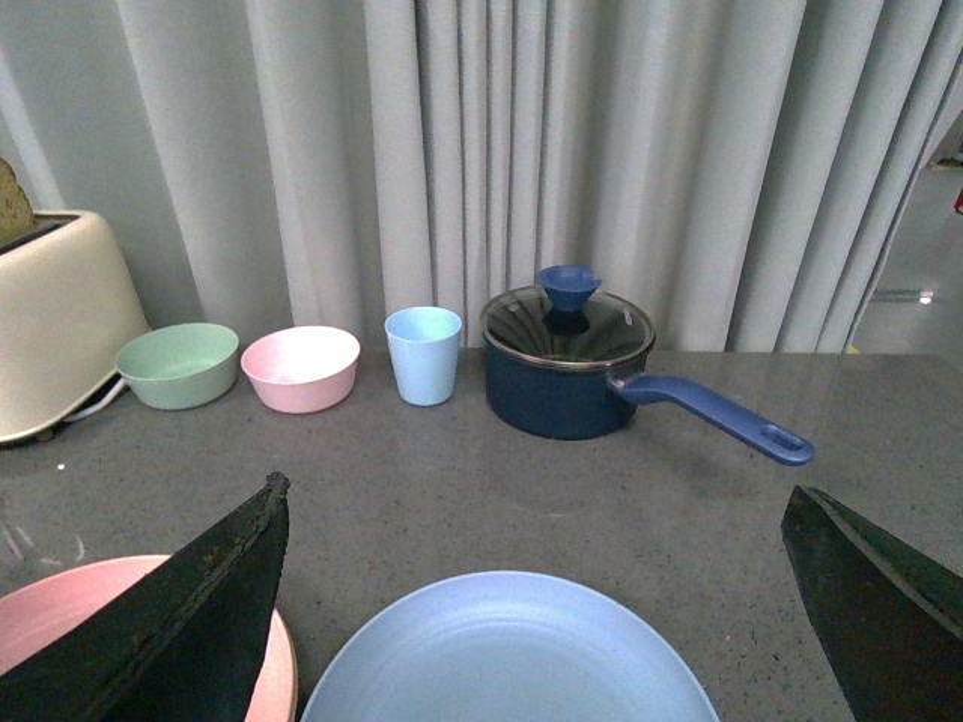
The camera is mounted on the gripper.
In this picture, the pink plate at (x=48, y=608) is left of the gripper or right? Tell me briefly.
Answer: Hmm, left.
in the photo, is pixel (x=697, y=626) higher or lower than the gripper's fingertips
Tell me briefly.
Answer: Pixel (x=697, y=626) is lower in the photo.
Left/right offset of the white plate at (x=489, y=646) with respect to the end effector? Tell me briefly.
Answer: About 0.004 metres left.
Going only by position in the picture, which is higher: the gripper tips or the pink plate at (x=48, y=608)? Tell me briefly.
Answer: The gripper tips are higher in the picture.
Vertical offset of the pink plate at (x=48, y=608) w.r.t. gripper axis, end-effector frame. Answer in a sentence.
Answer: That's 0.250 metres down, gripper frame.
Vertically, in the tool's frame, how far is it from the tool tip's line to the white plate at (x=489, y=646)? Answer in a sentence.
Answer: Offset is 0.267 metres down.
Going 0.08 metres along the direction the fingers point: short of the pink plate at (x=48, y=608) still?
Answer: yes
